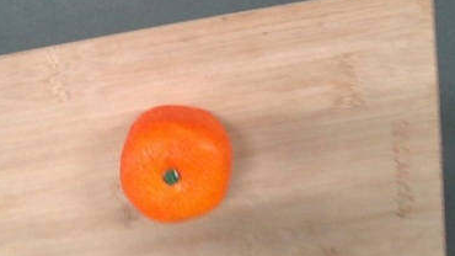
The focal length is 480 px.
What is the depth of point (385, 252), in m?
0.332
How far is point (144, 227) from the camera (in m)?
0.330
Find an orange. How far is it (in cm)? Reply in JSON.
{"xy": [177, 156], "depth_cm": 26.1}
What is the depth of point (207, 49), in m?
0.301
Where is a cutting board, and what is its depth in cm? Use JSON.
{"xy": [322, 86], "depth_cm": 30.5}
